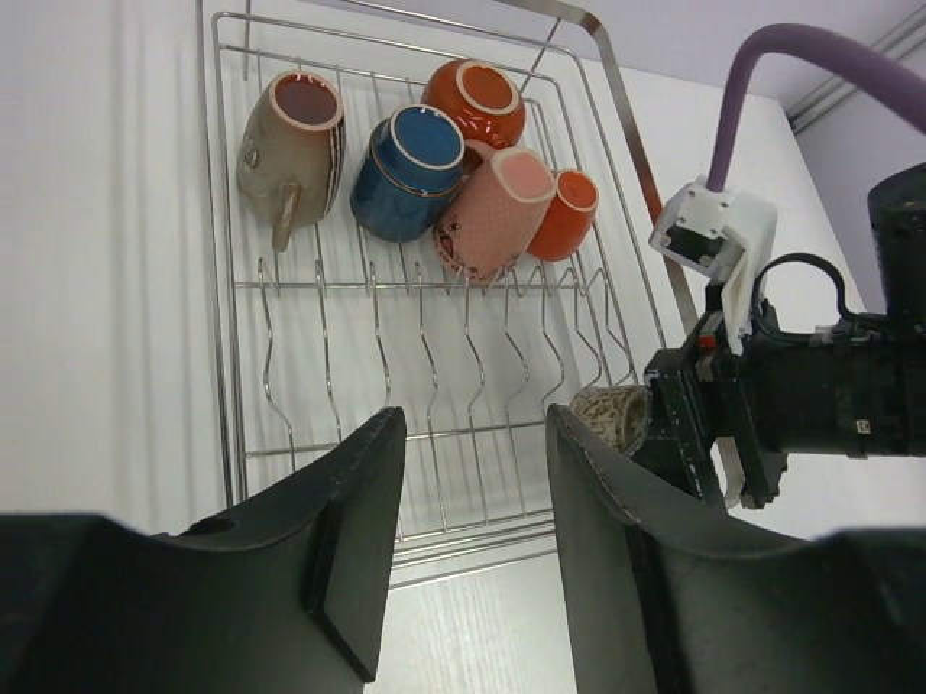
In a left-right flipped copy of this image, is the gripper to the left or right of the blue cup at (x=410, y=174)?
Left
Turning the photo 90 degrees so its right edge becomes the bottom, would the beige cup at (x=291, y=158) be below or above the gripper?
Above
